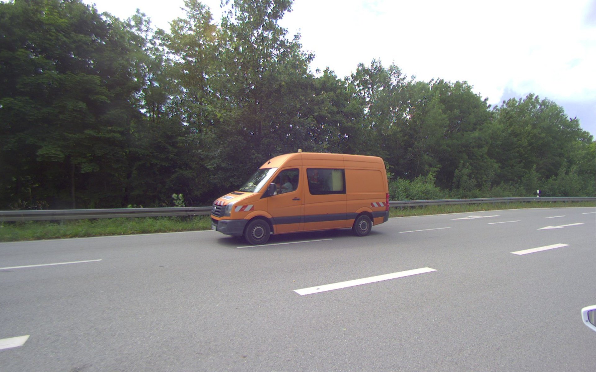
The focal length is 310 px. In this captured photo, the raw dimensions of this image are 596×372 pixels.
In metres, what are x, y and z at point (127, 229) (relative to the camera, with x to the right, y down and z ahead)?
(-5.62, 1.29, 9.96)

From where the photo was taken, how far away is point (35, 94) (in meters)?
14.0

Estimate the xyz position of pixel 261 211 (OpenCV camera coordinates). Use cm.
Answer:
(-110, 66, 876)

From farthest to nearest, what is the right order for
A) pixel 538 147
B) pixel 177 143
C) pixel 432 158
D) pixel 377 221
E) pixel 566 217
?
pixel 538 147
pixel 432 158
pixel 177 143
pixel 566 217
pixel 377 221

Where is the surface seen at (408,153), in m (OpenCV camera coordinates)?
(9.79, -3.03, 27.65)

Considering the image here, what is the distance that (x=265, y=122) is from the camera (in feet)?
53.6

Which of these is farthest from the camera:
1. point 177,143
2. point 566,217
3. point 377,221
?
point 177,143

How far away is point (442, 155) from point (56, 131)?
3091 centimetres

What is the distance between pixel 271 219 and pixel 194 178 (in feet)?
49.2

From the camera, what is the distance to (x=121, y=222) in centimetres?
1040

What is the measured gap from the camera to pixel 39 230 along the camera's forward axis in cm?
903

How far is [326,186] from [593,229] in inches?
413

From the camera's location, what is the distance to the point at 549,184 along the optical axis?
28863mm

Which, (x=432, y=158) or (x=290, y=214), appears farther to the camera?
(x=432, y=158)

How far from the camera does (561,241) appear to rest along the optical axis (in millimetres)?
8818

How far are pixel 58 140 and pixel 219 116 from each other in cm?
819

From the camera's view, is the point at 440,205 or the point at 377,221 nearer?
the point at 377,221

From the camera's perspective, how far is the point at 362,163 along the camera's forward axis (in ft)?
33.2

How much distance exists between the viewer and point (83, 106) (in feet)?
46.1

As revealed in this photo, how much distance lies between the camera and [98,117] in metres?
15.8

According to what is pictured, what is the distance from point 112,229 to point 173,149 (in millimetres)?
9929

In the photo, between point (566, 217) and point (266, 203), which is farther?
point (566, 217)

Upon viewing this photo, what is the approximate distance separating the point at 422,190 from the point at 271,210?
49.4 ft
